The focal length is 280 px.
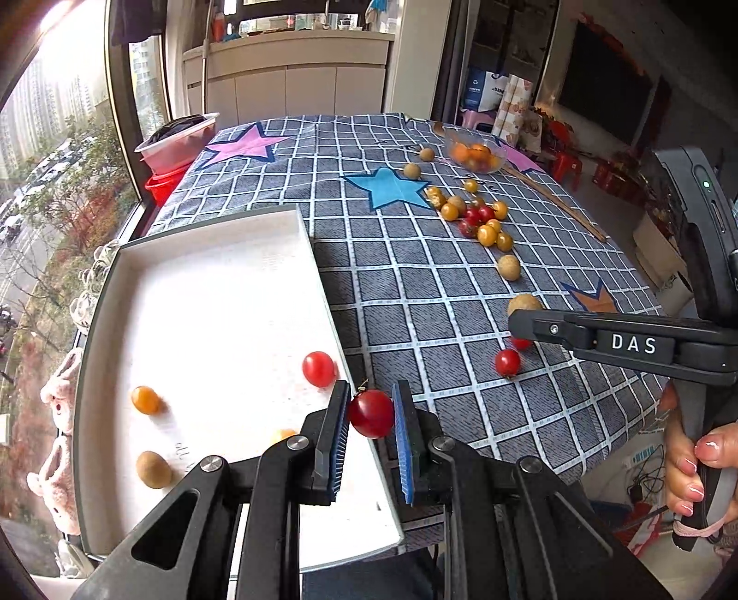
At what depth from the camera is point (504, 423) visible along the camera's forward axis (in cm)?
18.4

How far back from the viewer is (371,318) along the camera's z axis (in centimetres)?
22.9

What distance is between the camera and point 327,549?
4.80 inches

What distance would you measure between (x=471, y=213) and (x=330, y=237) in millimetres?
177

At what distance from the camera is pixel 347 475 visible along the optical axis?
15.2 centimetres

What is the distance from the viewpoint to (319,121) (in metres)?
0.537

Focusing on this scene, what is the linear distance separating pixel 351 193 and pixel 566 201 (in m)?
0.433

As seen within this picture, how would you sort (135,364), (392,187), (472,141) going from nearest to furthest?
(135,364) < (392,187) < (472,141)

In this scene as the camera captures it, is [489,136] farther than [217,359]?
Yes

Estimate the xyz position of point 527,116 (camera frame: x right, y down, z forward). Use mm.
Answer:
(1172, -1500, 1511)

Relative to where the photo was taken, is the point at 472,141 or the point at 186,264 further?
the point at 472,141

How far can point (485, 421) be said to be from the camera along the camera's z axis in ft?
0.606

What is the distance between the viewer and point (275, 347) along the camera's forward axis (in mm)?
200

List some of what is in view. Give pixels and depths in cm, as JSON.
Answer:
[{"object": "red cherry tomato", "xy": [371, 412], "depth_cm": 10.8}, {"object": "orange tomato", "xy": [145, 399], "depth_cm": 14.4}, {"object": "white tray", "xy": [208, 296], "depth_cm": 22.1}, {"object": "brown longan", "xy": [153, 470], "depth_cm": 11.4}]

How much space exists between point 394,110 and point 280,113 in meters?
0.668

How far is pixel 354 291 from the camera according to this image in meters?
0.246

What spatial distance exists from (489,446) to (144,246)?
365 millimetres

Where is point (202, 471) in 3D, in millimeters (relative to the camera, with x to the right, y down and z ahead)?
(-47, 44, 60)
